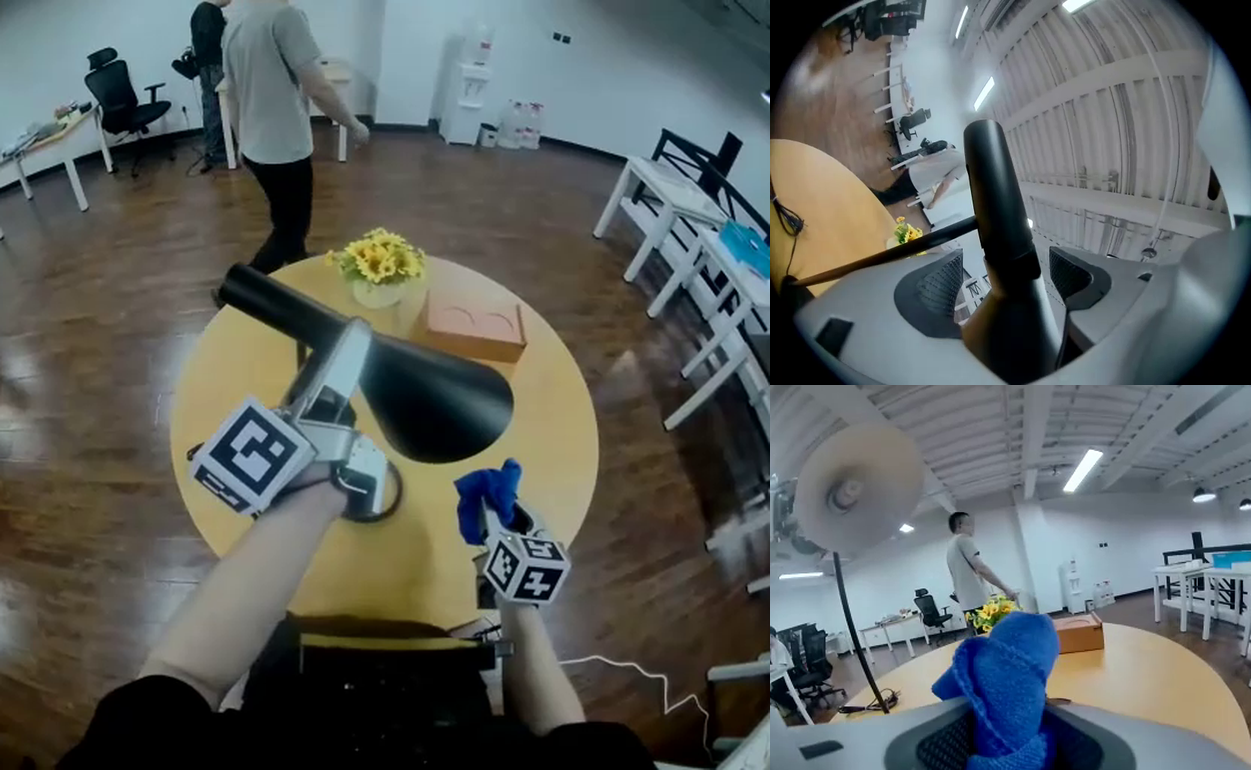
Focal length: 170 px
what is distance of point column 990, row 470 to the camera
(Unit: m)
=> 2.96
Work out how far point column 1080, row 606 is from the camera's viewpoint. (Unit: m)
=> 3.50
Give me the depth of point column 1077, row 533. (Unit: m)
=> 3.84
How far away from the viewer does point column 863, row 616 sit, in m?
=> 3.90
